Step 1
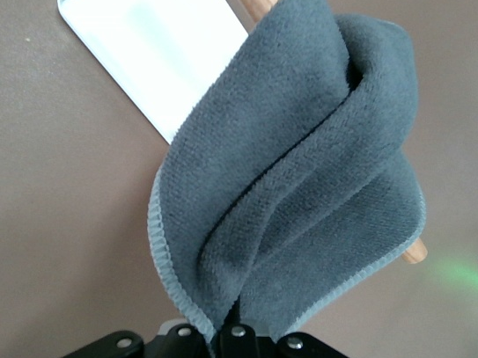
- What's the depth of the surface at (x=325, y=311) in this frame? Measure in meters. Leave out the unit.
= 0.330
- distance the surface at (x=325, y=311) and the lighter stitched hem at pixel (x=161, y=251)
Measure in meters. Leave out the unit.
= 0.260
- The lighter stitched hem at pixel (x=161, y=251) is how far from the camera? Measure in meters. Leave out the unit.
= 0.118
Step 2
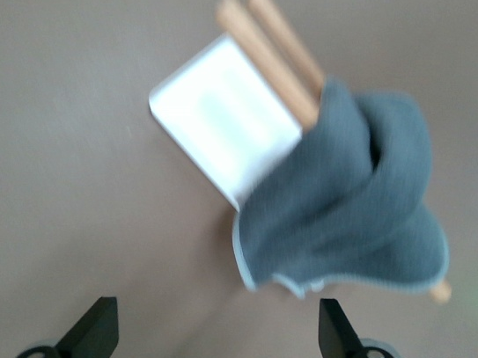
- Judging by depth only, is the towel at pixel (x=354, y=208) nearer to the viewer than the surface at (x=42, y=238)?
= yes
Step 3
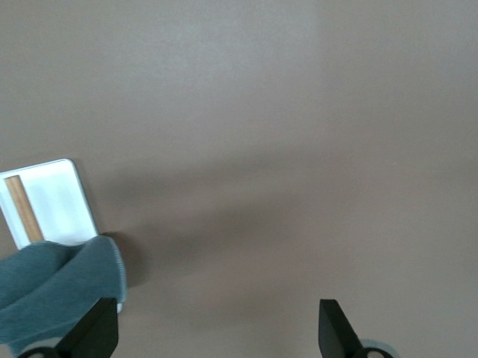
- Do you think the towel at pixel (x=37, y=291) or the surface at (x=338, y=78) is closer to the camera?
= towel at pixel (x=37, y=291)
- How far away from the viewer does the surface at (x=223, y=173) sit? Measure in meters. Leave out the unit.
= 0.489
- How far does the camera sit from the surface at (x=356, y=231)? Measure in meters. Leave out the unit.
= 0.532
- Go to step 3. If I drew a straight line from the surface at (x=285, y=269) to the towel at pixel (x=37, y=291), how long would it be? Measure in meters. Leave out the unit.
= 0.335
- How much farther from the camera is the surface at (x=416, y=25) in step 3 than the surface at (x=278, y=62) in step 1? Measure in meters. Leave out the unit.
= 0.362
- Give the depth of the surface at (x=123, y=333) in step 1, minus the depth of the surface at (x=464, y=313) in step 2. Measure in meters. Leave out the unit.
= -0.307
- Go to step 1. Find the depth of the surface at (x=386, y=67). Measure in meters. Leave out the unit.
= 0.117
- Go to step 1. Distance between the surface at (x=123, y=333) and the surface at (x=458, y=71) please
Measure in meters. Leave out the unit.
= 0.479
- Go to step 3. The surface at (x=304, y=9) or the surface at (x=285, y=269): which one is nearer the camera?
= surface at (x=304, y=9)
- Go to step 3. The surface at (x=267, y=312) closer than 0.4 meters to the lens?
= no
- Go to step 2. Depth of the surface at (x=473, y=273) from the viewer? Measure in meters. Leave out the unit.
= 0.428
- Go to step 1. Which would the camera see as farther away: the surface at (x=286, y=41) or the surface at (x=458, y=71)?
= surface at (x=458, y=71)
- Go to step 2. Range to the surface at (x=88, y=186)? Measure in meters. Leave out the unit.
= 0.267
